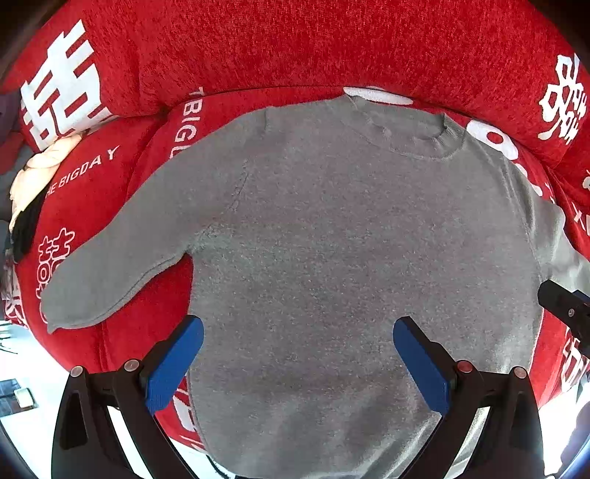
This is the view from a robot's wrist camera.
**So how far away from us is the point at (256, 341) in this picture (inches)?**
7.0

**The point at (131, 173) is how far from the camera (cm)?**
28.0

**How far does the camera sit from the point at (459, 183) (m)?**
0.195

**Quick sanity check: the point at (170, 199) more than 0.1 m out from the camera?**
yes

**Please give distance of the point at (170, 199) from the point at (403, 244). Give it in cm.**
23.0

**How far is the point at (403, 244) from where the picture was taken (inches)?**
7.4

